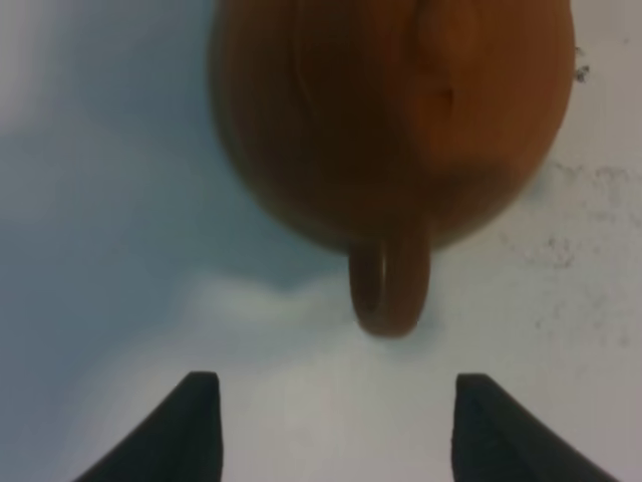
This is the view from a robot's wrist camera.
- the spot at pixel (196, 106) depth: 199 millimeters
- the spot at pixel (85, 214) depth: 201 millimeters
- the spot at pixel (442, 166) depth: 146 millimeters
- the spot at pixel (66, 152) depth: 198 millimeters
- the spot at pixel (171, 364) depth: 211 millimeters
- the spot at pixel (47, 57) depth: 193 millimeters
